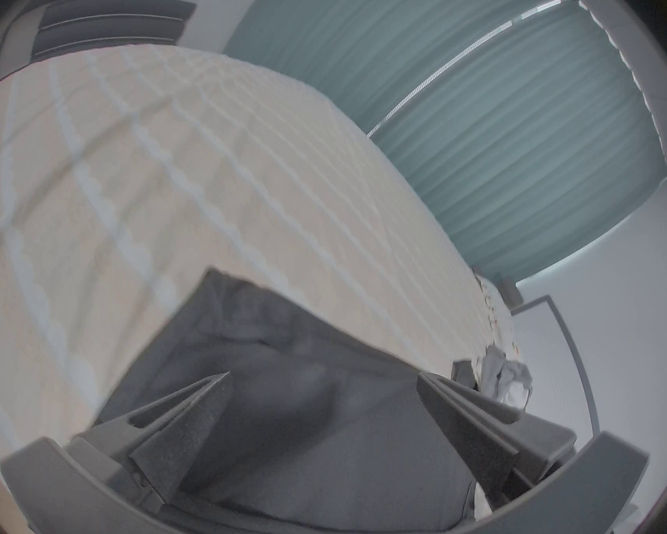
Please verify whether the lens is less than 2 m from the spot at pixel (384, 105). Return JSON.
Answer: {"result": true}
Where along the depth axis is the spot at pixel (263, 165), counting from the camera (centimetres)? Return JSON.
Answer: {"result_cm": 24.3}
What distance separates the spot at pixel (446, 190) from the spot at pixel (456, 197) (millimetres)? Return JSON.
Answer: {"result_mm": 95}
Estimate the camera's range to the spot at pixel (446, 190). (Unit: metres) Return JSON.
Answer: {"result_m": 1.331}
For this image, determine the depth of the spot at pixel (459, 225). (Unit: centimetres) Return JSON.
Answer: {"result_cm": 142.8}
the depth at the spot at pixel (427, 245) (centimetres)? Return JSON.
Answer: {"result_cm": 60.6}
